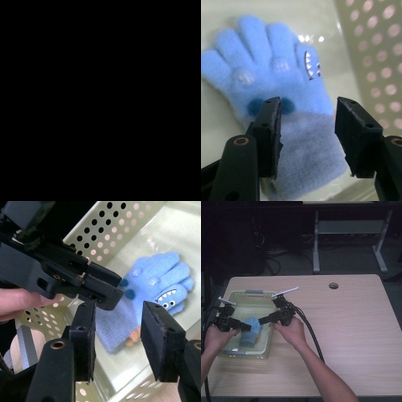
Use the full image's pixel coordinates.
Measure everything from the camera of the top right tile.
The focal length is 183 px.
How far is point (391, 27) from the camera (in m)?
0.143
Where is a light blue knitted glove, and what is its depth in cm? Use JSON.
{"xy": [275, 79], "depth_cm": 13.1}
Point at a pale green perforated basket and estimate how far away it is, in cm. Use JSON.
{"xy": [400, 63], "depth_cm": 14.3}
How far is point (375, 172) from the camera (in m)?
0.078
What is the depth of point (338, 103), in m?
0.100
